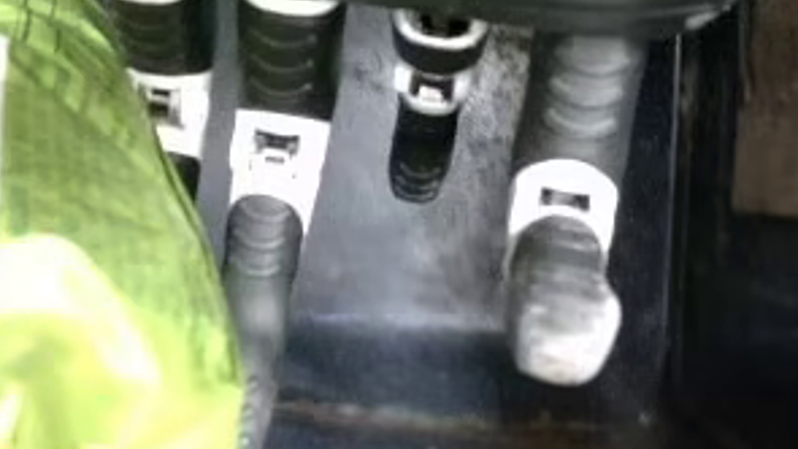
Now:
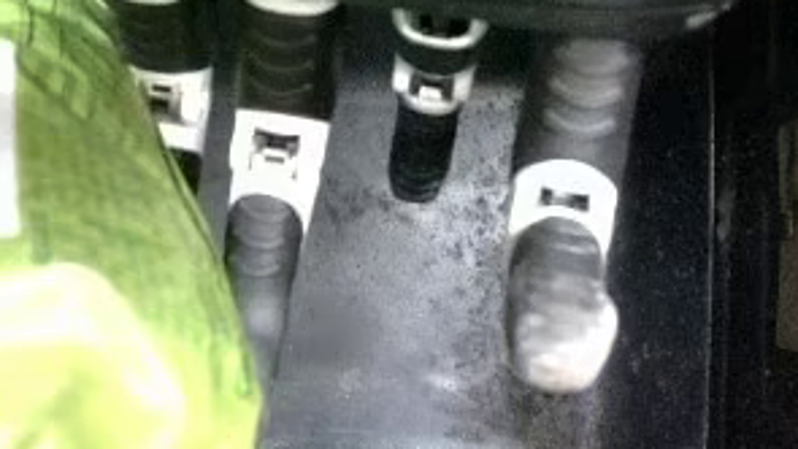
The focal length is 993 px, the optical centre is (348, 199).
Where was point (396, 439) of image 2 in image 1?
[367, 305]
